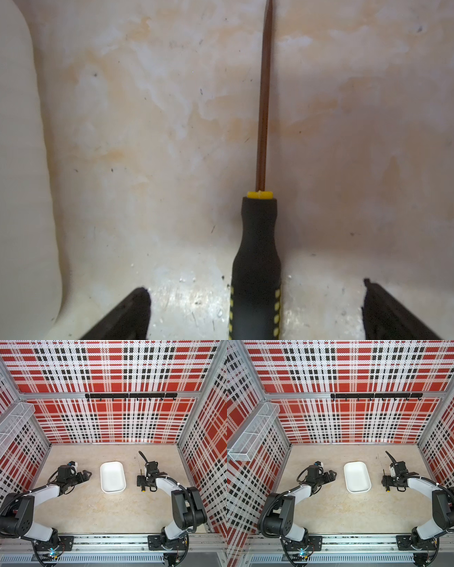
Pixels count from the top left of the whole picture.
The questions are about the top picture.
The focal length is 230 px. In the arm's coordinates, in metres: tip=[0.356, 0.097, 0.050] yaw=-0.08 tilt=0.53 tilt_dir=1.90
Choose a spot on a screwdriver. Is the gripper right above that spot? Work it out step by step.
Screwdriver: at (255, 257)
Where the gripper would land: (254, 298)
Error right in the picture ≈ 0.000 m
Error up in the picture ≈ 0.014 m
Picture right, in the arm's axes = (cos(yaw), sin(yaw)) = (cos(-0.08), sin(-0.08)) = (0.997, -0.080)
Picture up, in the arm's axes = (-sin(yaw), cos(yaw)) = (0.080, 0.997)
Move = error right × picture right + error up × picture up = 0.000 × (0.997, -0.080) + 0.014 × (0.080, 0.997) = (0.001, 0.014) m
New position = tip + move = (0.356, 0.097) + (0.001, 0.014) = (0.357, 0.111) m
Distance to move = √(0.001² + 0.014²) = 0.014 m
Lined up (within 0.02 m)? 0.014 < 0.02, so yes
